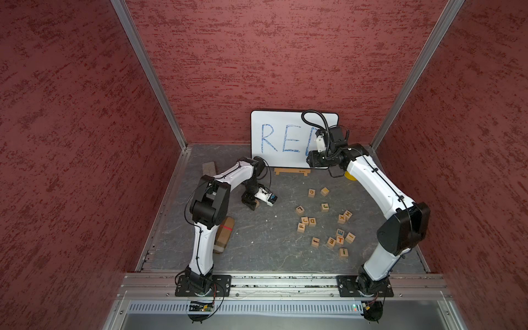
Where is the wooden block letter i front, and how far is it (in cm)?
(343, 251), 81.4 cm
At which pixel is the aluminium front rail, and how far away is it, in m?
(141, 286), 0.786 m
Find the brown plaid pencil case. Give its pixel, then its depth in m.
(222, 238), 0.842 m
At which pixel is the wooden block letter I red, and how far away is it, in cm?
(315, 242), 84.0 cm
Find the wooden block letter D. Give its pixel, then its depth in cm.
(312, 222), 89.6 cm
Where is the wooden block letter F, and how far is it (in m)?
(301, 227), 0.880 m
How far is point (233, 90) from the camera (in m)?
0.977
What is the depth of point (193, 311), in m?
0.728
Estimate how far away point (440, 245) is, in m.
0.790
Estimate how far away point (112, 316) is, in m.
0.706
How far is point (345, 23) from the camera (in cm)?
76.2
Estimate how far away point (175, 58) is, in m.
0.875
